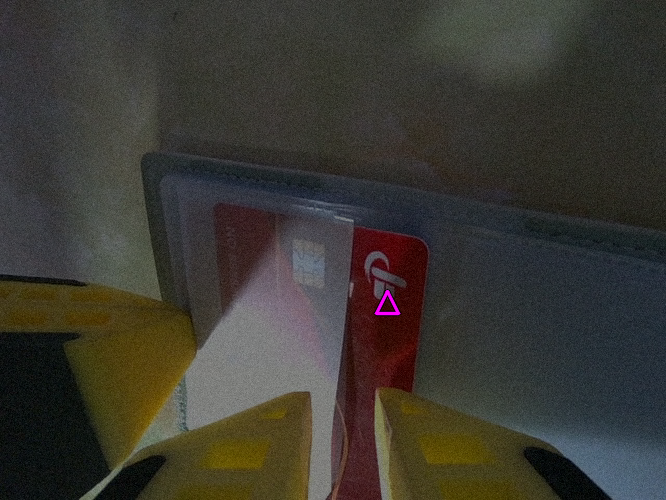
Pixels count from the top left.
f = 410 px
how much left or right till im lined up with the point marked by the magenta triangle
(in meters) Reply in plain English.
Close to 0.009 meters right.

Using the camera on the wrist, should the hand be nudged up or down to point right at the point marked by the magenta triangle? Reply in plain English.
That's a move up.

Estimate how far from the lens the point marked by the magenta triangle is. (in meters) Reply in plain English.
It's roughly 0.085 meters from the lens.

